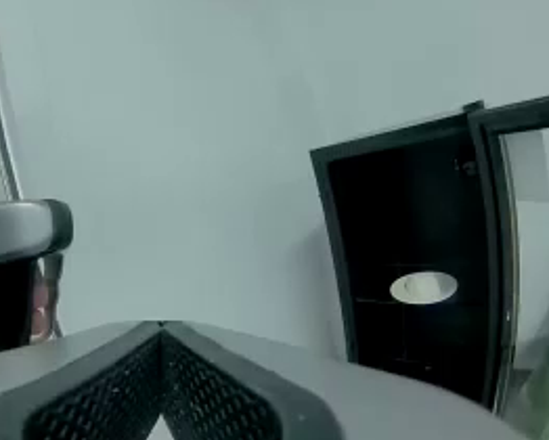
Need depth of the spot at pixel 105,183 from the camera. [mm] 690 mm
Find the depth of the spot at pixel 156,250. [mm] 798 mm
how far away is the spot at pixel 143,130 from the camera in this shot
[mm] 773 mm
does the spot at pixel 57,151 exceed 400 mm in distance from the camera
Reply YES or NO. YES
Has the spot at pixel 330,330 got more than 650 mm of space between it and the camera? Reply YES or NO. YES
